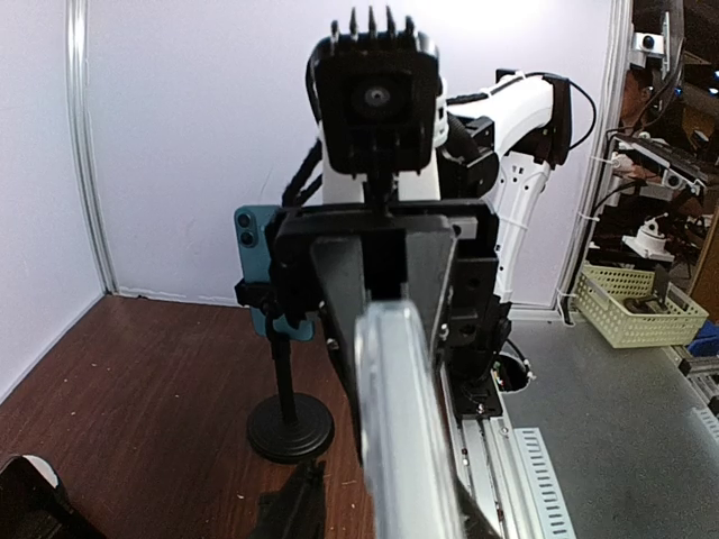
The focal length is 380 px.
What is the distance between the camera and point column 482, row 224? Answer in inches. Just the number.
6.2
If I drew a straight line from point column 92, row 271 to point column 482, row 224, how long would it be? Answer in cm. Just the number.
86.2
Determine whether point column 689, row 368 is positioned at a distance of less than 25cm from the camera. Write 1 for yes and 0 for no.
0
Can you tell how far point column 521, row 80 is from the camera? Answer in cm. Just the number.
36.0
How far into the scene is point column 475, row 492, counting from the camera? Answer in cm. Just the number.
38.0
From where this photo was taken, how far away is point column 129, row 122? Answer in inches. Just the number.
23.7
